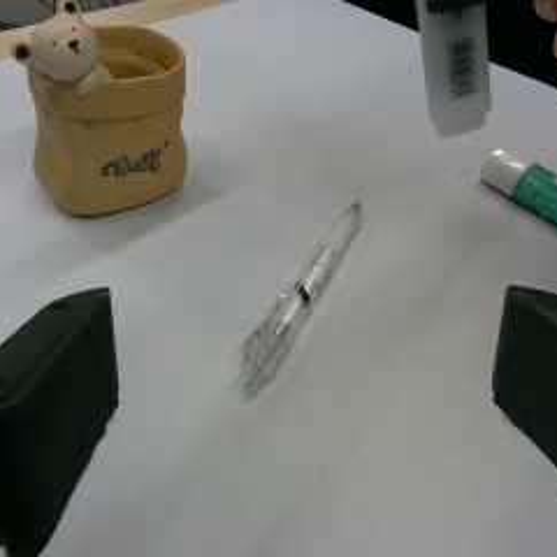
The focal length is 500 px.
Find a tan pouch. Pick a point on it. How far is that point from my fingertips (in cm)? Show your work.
Where the fingertips would meet: at (312, 307), depth ≈ 11.2 cm
Tan pouch: at (112, 152), depth ≈ 25.1 cm
Ahead = object depth − fingertip depth = 25.1 − 11.2 = 13.9 cm
Right of the fingertips ≈ -8.6 cm
Down from the fingertips ≈ -6.9 cm
Straight-line distance = √(ahead² + right² + down²) = √(13.9² + (-8.6)² + (-6.9)²) = 17.7 cm
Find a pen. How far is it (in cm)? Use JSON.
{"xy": [265, 349], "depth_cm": 22.4}
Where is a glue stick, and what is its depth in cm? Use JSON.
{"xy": [521, 179], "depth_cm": 32.1}
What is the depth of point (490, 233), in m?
0.314
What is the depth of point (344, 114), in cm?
39.5
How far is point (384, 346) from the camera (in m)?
0.240
